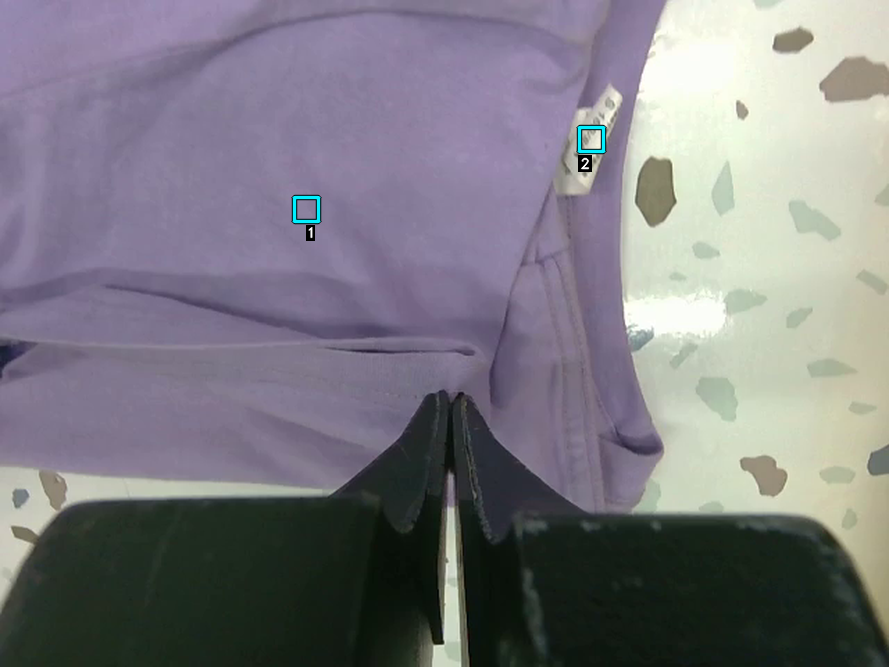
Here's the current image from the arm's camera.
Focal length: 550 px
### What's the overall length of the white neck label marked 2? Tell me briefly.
Looks like 31 millimetres.

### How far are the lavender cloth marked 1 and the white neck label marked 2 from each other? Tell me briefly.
Somewhere around 90 millimetres.

